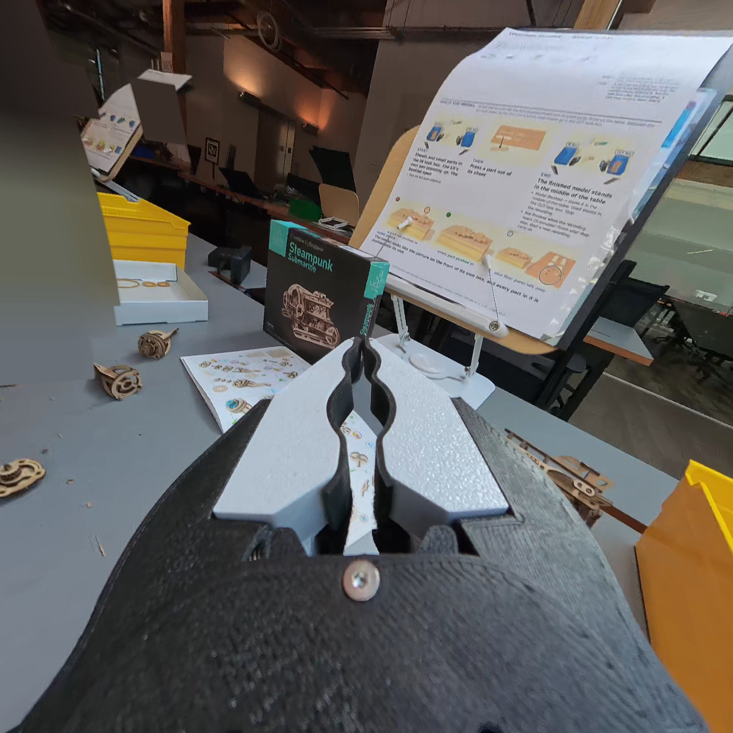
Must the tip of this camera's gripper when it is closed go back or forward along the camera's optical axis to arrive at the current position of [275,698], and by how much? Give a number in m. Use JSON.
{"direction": "back", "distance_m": 0.114}

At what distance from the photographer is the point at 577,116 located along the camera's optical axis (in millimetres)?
348

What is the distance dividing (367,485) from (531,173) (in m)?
0.401

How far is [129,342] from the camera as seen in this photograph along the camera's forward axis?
39.2 centimetres

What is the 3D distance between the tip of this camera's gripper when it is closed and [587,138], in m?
0.392

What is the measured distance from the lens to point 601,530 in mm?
317

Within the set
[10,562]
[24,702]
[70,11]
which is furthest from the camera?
[70,11]

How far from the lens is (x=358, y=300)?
14.47 inches

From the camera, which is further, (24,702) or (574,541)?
(24,702)

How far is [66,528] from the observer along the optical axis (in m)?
0.201

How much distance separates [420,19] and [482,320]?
5.411 metres

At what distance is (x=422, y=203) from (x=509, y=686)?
1.581 ft

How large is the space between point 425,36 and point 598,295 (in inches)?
215.15

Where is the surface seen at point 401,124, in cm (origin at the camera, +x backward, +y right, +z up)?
(-437.0, 49.6, 344.2)

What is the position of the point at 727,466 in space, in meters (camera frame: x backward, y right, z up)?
(-2.186, 2.569, -0.712)

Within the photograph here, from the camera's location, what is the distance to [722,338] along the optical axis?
3.151 metres

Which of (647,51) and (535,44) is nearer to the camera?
(647,51)

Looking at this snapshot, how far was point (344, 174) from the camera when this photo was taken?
6.506 ft

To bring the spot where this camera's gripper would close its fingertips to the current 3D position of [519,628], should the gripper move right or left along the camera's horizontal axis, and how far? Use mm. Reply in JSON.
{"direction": "right", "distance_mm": 24}

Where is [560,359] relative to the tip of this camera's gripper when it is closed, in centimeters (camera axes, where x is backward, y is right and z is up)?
(-98.6, 71.9, 1.4)

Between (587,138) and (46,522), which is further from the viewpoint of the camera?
(587,138)

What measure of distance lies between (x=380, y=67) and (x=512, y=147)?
220.61 inches

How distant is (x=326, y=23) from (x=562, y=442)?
6727 mm

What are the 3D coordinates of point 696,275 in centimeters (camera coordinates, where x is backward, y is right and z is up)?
(-332.4, 356.7, 98.0)

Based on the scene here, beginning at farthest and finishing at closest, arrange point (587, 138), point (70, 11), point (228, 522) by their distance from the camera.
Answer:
1. point (70, 11)
2. point (587, 138)
3. point (228, 522)

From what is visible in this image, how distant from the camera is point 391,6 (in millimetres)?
3922

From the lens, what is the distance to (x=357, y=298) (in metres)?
0.367
